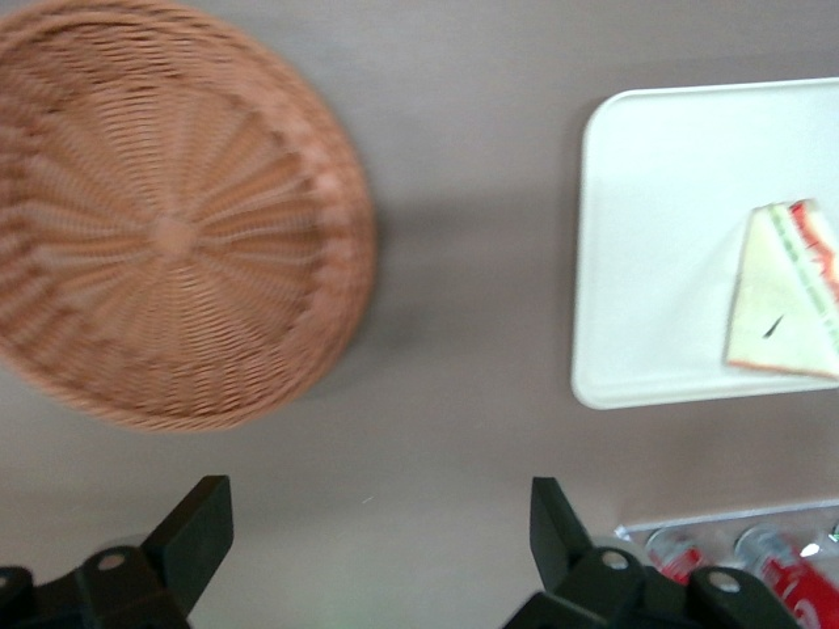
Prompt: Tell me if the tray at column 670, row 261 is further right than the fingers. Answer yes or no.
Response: yes

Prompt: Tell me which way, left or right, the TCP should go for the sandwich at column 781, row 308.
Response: right

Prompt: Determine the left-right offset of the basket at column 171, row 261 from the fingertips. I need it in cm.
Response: 18.3 cm to the left

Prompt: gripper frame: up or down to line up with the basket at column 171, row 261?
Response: up

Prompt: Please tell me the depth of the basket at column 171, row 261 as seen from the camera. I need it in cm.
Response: 39.4 cm

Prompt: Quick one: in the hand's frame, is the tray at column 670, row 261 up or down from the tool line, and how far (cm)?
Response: 5.8 cm up

